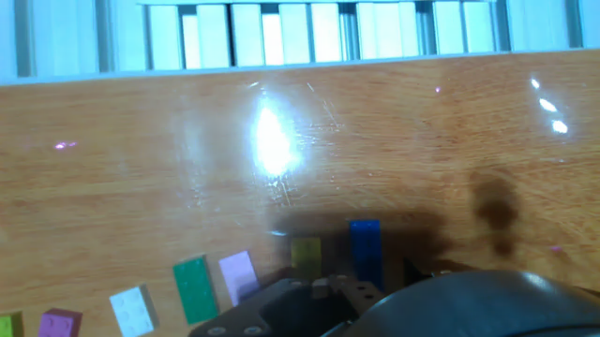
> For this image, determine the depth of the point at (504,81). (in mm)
251
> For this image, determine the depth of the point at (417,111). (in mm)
248
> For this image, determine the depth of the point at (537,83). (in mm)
252
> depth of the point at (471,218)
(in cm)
24.5
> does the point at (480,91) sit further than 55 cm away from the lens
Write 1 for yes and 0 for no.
0
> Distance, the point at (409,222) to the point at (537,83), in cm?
11.3
